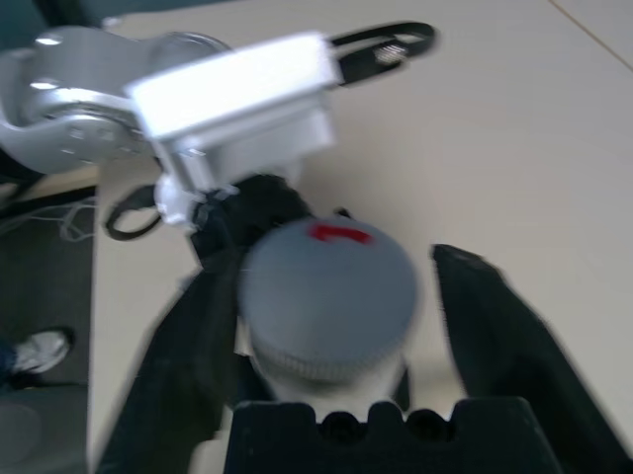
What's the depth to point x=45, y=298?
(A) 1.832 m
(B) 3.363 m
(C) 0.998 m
(C) 0.998 m
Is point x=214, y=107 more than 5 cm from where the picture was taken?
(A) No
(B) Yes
(B) Yes
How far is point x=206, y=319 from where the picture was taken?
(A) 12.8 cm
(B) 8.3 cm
(B) 8.3 cm
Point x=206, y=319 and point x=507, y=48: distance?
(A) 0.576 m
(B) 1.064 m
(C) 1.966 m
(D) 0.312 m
(A) 0.576 m
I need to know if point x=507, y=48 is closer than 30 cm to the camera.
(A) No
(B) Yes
(A) No
